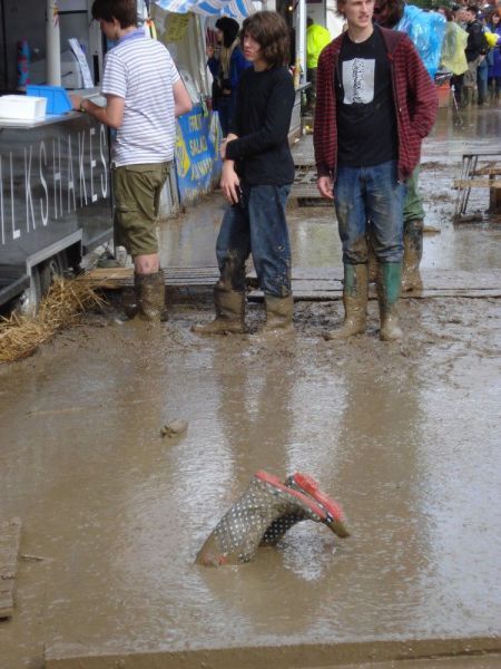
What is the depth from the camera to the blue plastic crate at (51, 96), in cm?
747.3
